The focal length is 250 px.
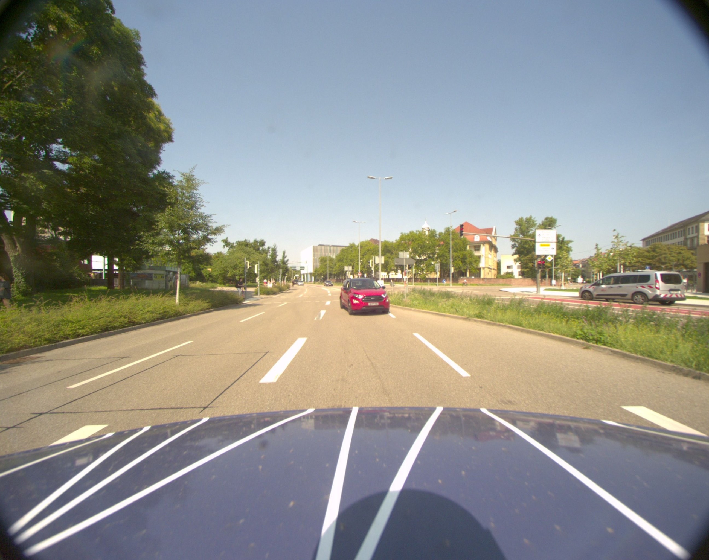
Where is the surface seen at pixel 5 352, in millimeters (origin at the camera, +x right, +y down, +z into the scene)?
(-7594, 1497, 5395)

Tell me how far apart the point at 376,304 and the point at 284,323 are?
3.85 m

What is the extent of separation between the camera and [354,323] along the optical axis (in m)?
9.79

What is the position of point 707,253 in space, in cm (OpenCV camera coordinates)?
(3226, -268, 2283)

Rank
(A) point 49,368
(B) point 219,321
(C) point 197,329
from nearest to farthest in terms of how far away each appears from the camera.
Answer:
(A) point 49,368 < (C) point 197,329 < (B) point 219,321

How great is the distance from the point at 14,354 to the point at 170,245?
6.49m

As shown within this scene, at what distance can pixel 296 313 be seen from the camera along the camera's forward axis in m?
12.8

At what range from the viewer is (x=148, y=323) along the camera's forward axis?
9.15m

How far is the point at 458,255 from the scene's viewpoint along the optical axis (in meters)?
77.4

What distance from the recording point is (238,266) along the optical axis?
45.6m

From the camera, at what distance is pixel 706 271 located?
23365 mm

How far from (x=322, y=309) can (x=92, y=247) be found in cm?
1351

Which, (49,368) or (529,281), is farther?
(529,281)

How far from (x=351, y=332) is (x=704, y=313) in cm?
1575

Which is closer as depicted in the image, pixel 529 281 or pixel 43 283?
pixel 43 283

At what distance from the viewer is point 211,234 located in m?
12.5

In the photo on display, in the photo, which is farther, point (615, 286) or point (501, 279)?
point (501, 279)

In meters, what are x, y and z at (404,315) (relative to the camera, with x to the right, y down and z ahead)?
(2.23, 1.48, 11.31)

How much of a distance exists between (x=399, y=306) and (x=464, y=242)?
74380mm

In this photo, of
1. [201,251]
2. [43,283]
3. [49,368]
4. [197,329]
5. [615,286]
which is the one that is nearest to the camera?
[49,368]

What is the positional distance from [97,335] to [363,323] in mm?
8171

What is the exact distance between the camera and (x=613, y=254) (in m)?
22.2

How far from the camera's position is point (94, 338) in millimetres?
7354
